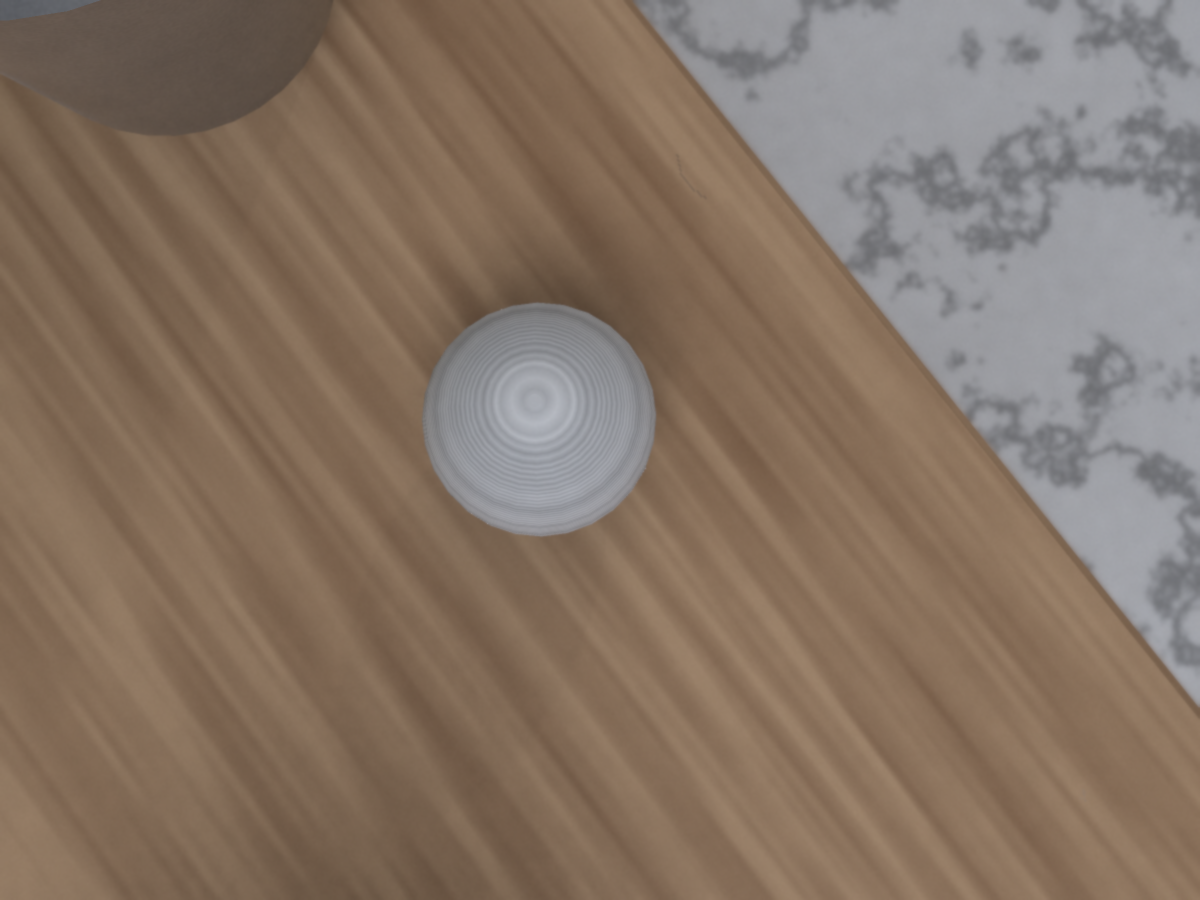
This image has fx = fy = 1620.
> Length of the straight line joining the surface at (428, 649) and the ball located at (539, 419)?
58 millimeters
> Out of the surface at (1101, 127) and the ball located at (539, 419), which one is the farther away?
the surface at (1101, 127)
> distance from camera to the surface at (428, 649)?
292 millimeters
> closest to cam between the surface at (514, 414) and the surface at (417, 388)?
the surface at (514, 414)
